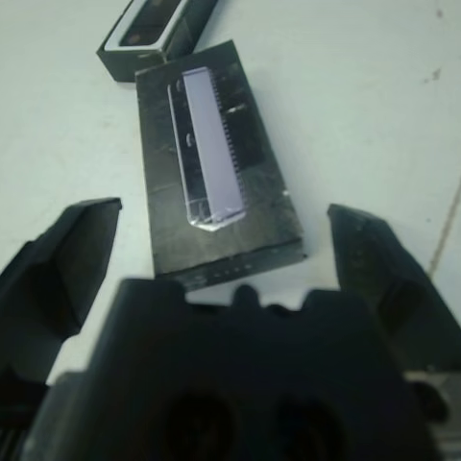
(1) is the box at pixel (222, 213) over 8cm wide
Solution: no
